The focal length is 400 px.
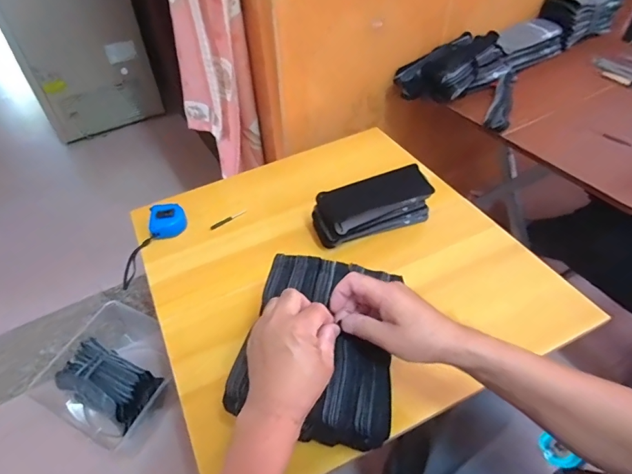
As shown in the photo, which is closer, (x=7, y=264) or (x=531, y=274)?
(x=531, y=274)

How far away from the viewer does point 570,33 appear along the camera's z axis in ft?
3.62

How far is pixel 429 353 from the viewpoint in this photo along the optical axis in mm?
398

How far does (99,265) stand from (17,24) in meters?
1.35

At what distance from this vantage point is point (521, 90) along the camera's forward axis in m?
1.01

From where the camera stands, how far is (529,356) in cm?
39.7

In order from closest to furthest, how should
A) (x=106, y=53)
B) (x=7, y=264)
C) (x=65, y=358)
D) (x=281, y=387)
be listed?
1. (x=281, y=387)
2. (x=65, y=358)
3. (x=106, y=53)
4. (x=7, y=264)

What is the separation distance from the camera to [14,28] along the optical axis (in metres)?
1.47

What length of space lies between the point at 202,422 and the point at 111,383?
508 millimetres

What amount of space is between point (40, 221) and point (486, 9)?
234.5 cm

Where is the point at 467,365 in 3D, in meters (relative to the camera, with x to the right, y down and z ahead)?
(0.142, 0.122, 0.394)

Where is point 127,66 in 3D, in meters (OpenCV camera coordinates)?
(-0.880, -0.795, 1.776)

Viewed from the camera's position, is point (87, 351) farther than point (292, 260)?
Yes

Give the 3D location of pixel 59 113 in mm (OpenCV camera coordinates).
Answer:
(-1178, -565, 1720)

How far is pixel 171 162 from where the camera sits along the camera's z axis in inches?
61.01

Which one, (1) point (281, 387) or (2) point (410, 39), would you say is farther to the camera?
(2) point (410, 39)

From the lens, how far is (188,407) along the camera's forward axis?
52.1 centimetres

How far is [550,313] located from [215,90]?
83.8 cm

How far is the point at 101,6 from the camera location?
5.202 ft

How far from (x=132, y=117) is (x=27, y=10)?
1.893 feet

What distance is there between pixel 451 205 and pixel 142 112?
1.68 metres

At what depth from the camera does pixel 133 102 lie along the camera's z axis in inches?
73.82

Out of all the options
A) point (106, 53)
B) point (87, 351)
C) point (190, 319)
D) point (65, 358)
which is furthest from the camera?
point (106, 53)
